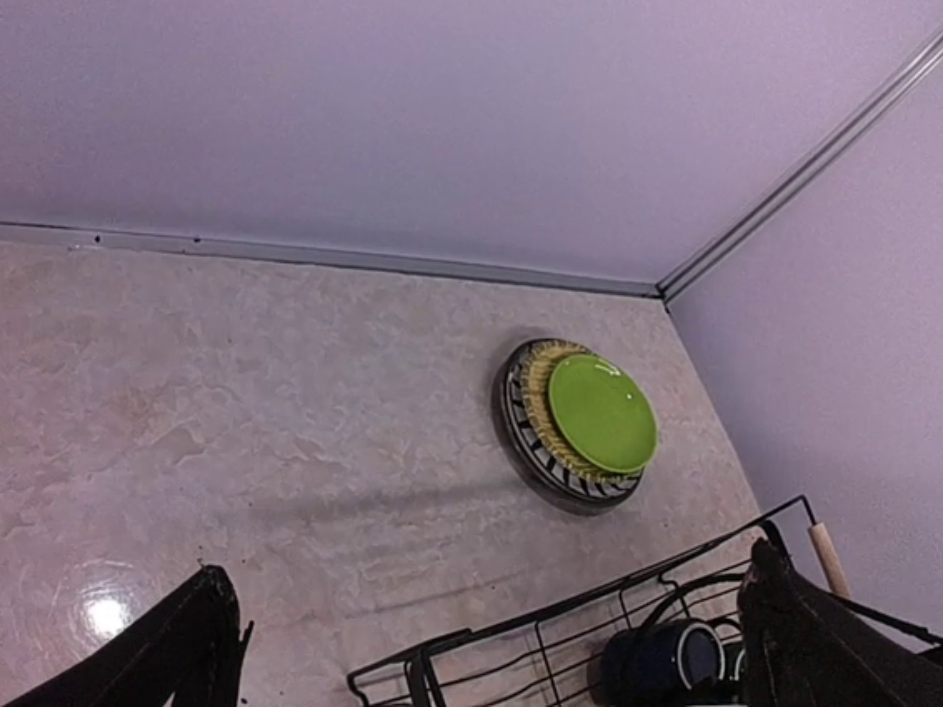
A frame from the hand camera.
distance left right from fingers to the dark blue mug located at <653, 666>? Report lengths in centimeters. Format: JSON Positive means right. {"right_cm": 14.8}
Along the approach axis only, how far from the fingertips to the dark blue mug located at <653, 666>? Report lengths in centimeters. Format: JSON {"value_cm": 18.3}
